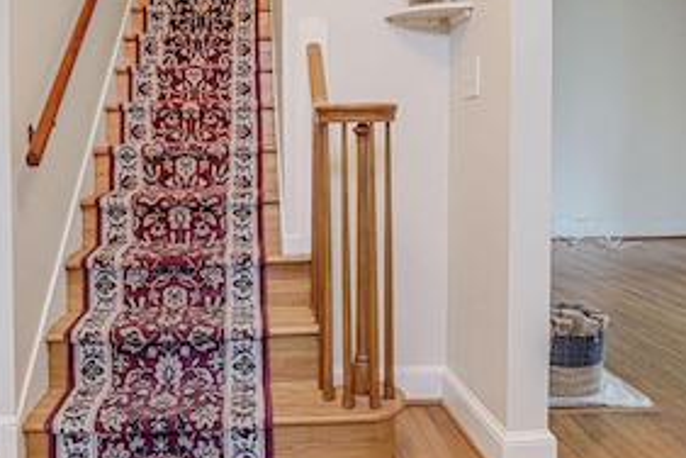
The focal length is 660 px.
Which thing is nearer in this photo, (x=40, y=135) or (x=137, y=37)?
(x=40, y=135)

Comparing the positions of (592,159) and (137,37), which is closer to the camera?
(137,37)

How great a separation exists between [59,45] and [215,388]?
134cm

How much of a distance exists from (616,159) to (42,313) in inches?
227

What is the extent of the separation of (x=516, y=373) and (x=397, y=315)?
0.60 m

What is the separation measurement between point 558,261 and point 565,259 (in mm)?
193

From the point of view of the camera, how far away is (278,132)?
9.51 ft

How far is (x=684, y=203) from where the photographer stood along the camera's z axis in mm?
6738

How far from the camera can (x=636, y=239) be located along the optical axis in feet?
21.7

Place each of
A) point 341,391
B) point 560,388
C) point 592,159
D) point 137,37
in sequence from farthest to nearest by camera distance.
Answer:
point 592,159, point 137,37, point 560,388, point 341,391

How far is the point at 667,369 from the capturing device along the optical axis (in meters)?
3.17

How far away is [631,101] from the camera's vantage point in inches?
257

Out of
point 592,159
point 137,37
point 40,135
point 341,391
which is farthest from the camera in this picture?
point 592,159

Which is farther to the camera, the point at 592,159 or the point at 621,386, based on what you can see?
the point at 592,159

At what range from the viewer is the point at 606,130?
6.52 m

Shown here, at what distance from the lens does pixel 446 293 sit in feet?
8.69

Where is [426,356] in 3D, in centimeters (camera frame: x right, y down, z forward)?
(30, 47, 268)

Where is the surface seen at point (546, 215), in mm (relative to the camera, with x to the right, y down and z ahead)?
(593, -55, 2067)

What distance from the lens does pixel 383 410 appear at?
7.08 ft

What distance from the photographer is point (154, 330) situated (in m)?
2.19

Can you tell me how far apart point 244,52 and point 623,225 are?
4.66 metres

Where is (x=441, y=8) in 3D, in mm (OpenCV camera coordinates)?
(331, -770, 2260)

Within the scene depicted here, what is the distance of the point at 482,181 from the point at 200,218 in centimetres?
107
